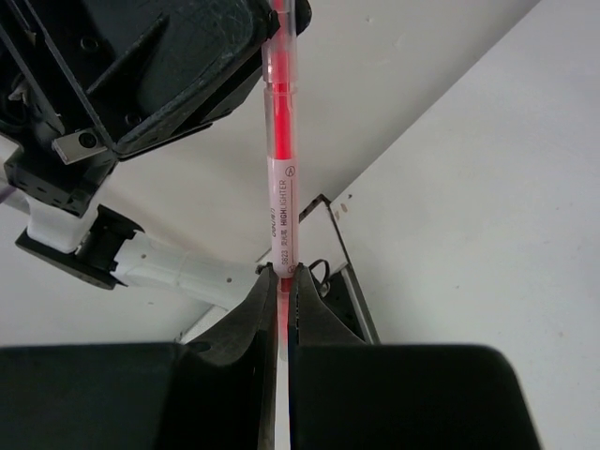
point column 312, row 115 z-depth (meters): 0.655
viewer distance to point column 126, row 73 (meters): 0.131
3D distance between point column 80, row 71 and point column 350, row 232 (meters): 0.517
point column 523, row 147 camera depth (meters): 0.440
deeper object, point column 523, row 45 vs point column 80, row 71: point column 523, row 45
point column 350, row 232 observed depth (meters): 0.620
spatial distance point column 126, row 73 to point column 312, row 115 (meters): 0.549
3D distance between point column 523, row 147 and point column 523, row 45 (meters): 0.201
